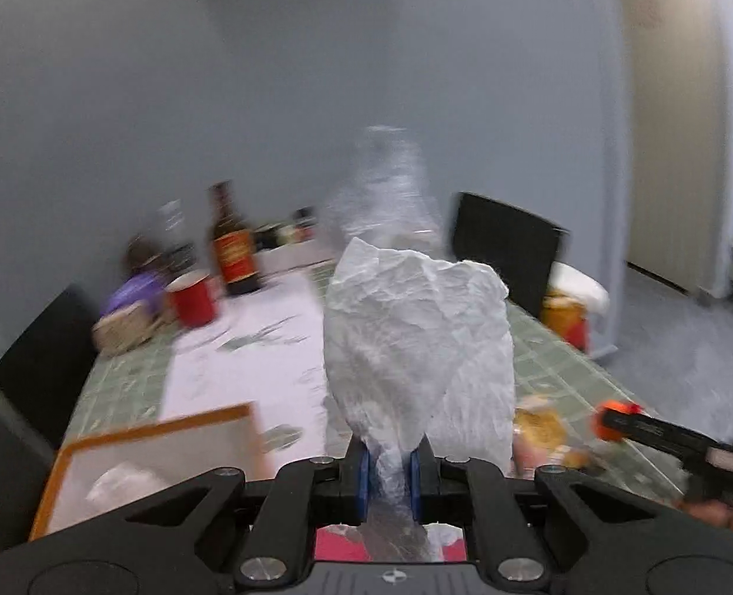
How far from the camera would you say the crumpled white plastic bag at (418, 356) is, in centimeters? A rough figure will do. 13 cm
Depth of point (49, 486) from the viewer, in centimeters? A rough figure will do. 30 cm
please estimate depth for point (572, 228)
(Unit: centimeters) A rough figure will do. 137 cm
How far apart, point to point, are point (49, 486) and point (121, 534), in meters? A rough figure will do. 0.37 m
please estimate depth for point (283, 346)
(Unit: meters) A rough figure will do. 0.71 m
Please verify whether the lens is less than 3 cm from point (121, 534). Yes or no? No
